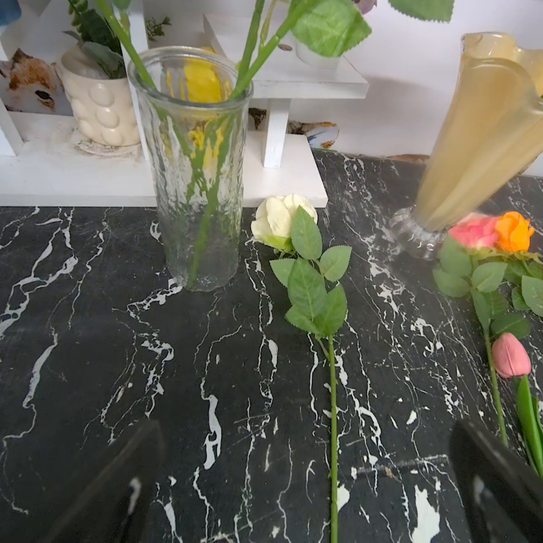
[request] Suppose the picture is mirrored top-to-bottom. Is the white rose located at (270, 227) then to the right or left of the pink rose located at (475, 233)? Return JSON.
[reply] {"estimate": "left"}
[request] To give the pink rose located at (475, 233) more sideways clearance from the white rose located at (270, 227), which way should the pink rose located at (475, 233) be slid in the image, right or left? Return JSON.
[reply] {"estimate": "right"}
